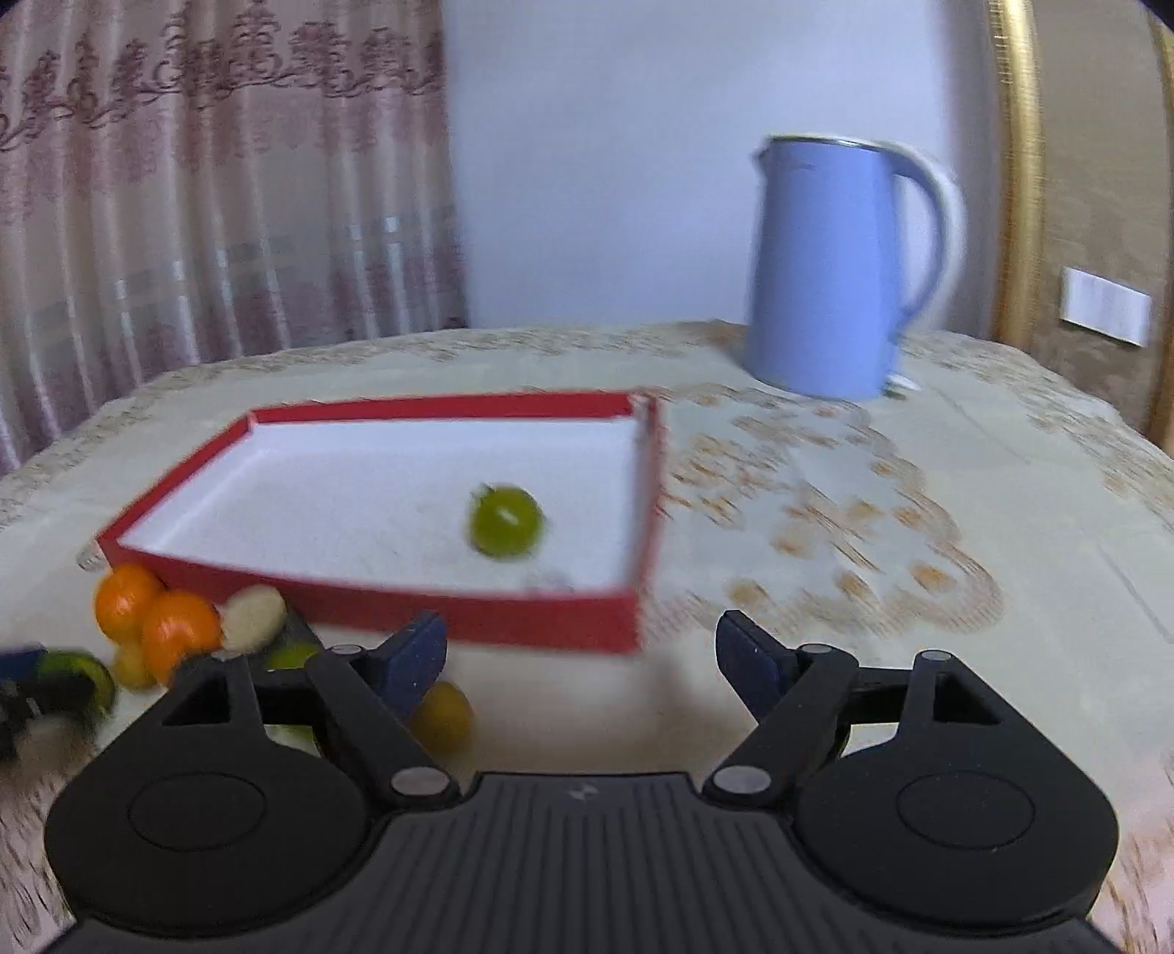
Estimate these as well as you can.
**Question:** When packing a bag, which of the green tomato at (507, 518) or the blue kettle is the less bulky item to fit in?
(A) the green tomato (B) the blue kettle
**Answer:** A

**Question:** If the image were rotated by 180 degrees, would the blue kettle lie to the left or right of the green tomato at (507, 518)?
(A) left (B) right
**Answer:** A

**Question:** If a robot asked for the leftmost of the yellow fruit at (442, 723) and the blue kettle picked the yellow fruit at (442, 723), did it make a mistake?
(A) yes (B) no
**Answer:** B

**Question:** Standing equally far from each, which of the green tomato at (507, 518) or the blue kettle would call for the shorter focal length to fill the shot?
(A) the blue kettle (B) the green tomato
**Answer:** A

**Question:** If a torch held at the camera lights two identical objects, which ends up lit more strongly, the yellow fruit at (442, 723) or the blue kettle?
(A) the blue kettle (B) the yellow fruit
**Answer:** B

